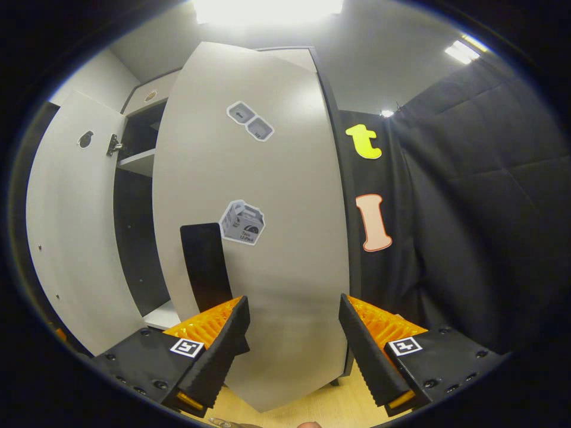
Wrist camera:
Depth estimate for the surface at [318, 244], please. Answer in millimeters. It's about 279mm away.
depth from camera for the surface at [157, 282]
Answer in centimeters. Roughly 45.7cm.
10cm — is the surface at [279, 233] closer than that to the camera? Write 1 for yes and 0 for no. 0
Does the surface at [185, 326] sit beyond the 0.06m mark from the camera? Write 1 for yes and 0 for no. 1
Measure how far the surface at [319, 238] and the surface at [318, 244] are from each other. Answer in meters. Straight line: 0.012m.
